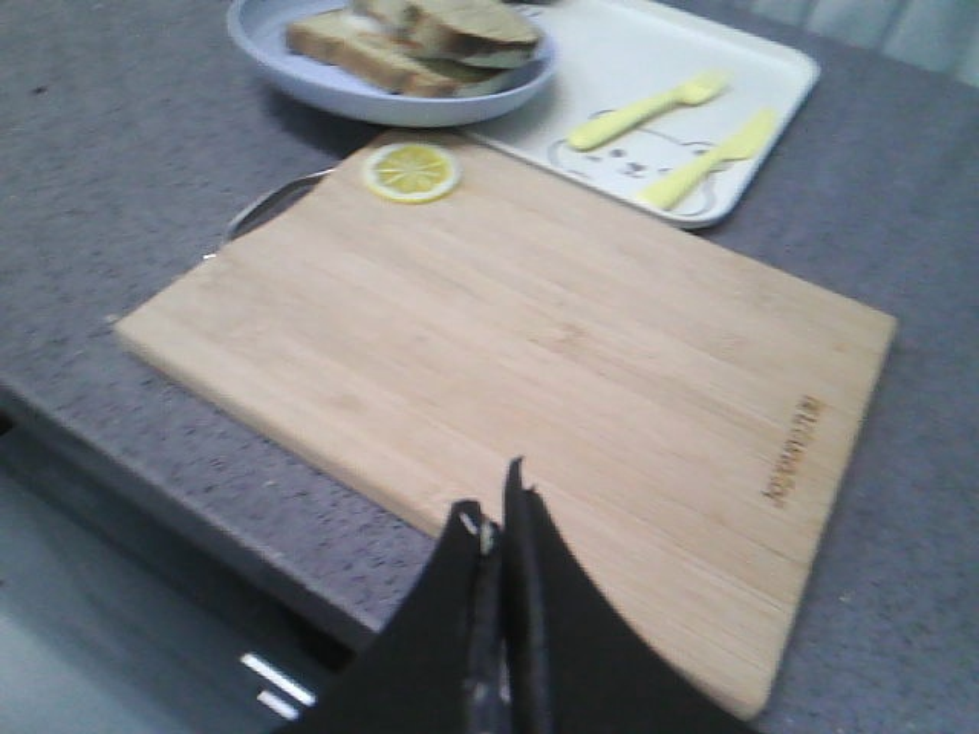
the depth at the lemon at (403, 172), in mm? 459 millimetres
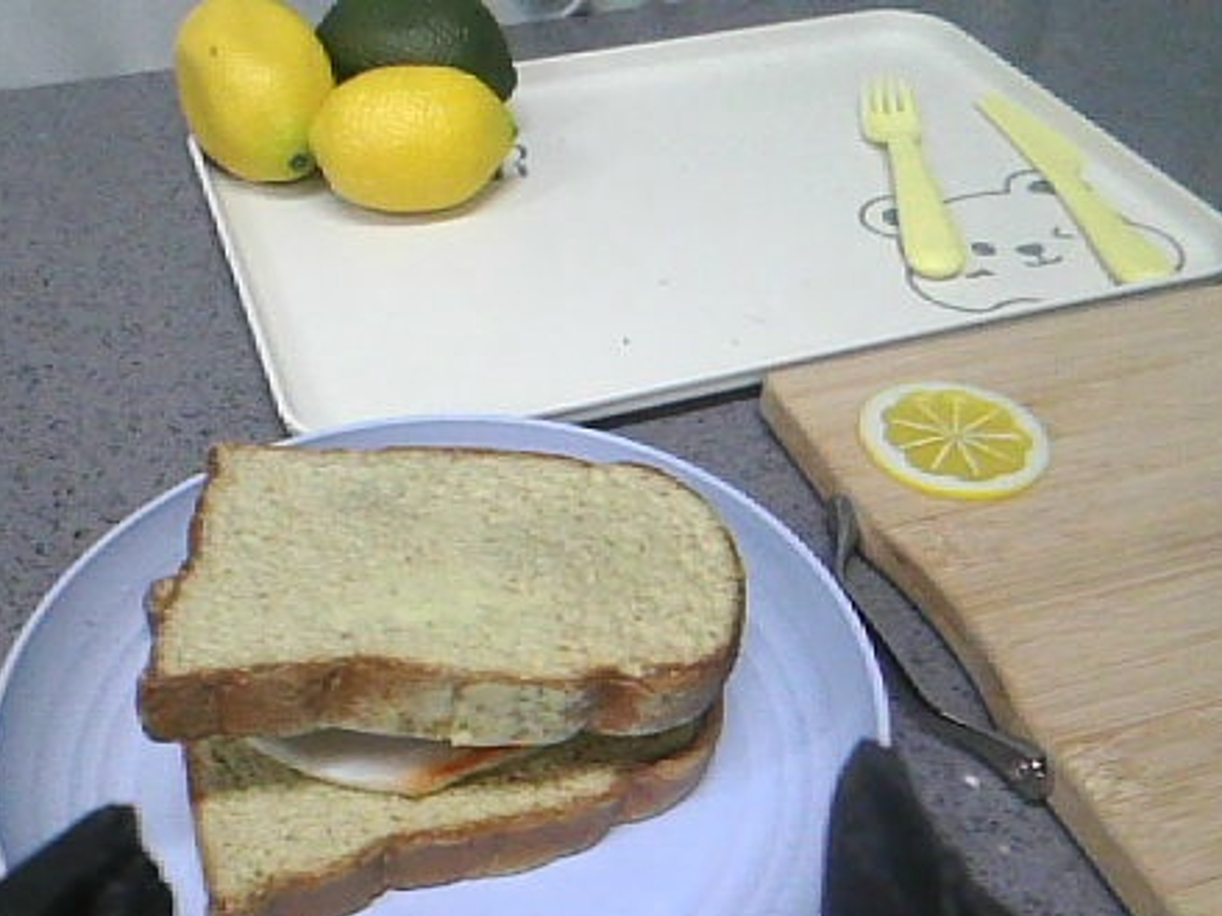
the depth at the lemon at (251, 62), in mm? 550 millimetres
